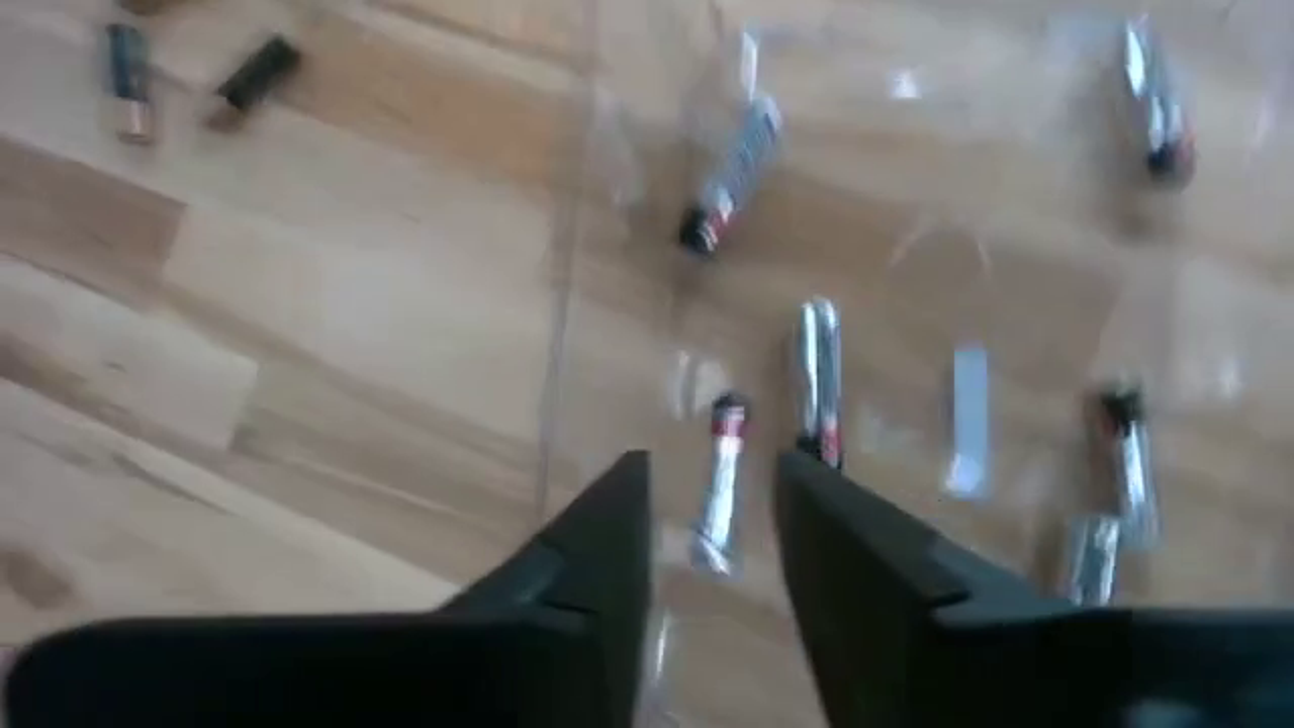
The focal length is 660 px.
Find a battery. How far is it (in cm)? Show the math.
Location: (724, 193)
Opposite edges: (691, 250), (775, 105)
Apparent size = sqrt((775 - 691)^2 + (250 - 105)^2) = 168 px
Real size ≈ 5.6 cm
Distance = focal length * real size / apparent size = 660 * 5.6 / 168 = 22.0 cm
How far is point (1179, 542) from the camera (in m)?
0.190
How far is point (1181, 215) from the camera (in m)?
0.194
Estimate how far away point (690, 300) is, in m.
0.214
